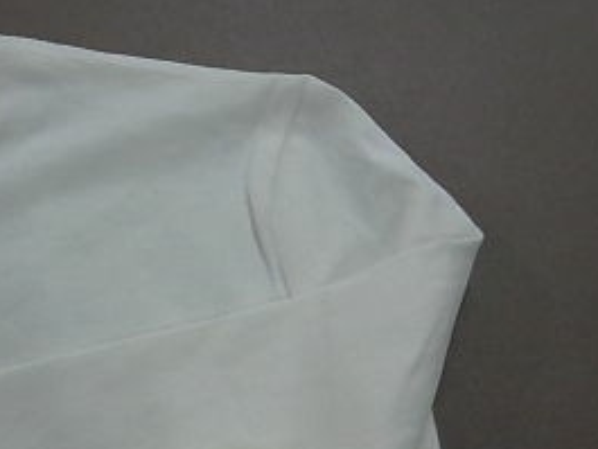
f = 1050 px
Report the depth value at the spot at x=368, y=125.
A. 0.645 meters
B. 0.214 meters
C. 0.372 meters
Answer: C
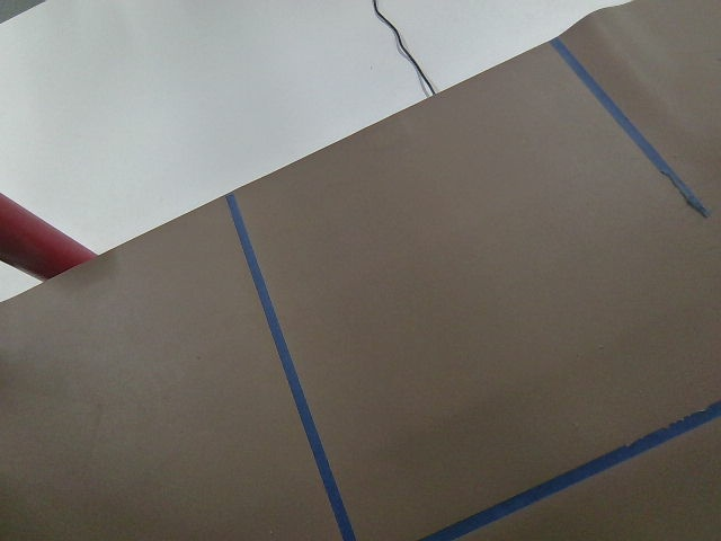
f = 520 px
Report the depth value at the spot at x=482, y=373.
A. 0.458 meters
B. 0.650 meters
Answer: A
